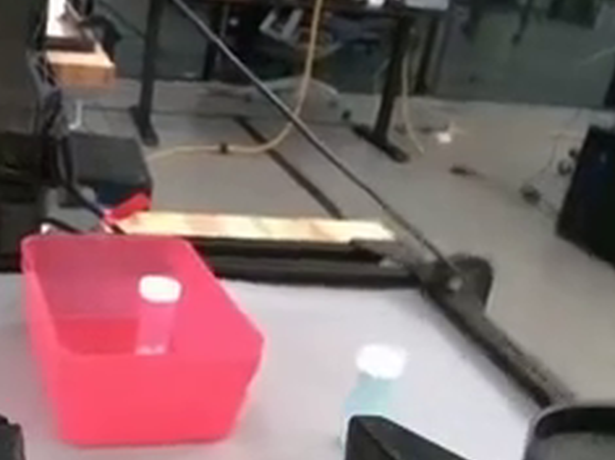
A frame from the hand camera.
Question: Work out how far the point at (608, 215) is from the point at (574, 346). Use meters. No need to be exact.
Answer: 0.99 meters

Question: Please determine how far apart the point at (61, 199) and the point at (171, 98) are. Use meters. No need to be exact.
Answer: 4.07 meters

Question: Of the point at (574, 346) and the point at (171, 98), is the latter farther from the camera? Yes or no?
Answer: yes

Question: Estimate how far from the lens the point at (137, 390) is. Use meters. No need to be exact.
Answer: 0.47 meters

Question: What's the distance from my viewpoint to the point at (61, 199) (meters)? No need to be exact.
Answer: 0.69 meters

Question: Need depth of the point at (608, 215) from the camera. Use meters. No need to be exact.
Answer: 3.51 meters

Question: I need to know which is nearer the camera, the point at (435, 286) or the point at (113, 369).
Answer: the point at (113, 369)

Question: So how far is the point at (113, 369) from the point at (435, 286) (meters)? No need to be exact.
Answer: 0.39 meters

